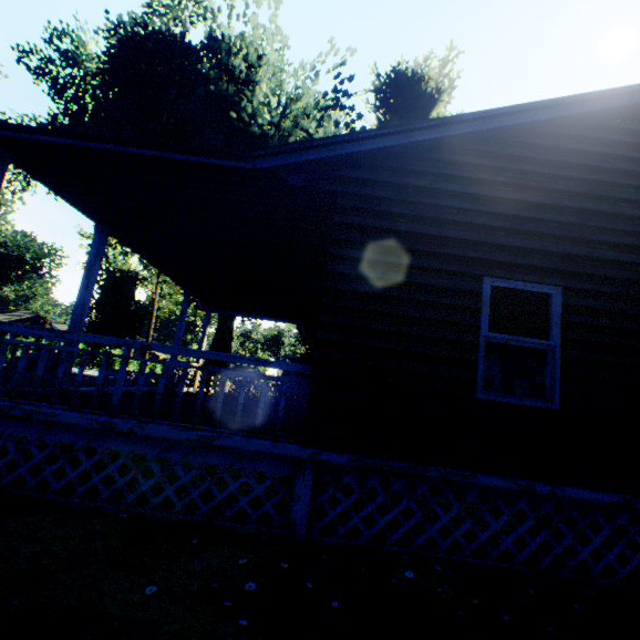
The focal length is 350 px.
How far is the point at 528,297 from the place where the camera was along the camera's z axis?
7193 mm

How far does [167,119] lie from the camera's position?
70.4 ft

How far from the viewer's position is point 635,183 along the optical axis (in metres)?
4.98

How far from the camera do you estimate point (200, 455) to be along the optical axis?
4.38m

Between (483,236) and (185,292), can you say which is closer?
(483,236)

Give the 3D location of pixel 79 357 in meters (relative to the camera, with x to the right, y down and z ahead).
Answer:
(-32.48, 5.00, 48.16)

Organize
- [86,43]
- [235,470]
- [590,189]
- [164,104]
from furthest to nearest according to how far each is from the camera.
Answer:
[86,43]
[164,104]
[235,470]
[590,189]

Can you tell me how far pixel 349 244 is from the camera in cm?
480

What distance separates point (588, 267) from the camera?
4.75 meters

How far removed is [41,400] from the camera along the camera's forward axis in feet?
18.7

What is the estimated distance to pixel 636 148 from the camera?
5.09m

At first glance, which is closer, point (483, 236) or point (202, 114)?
point (483, 236)

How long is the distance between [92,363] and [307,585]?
5369 centimetres

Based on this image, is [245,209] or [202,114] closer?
[245,209]

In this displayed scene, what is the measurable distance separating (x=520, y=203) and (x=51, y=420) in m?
6.68

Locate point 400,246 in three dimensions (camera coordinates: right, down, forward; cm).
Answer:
(109, -100, 480)

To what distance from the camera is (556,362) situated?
4488 millimetres

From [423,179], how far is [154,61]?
2209 centimetres

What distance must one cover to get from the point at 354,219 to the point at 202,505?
13.5ft

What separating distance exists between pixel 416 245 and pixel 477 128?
5.35 ft

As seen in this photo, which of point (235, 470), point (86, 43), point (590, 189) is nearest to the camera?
point (590, 189)

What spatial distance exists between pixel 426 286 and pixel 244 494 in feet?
13.9

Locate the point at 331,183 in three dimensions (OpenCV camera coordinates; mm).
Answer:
(167, -1919, 4973)
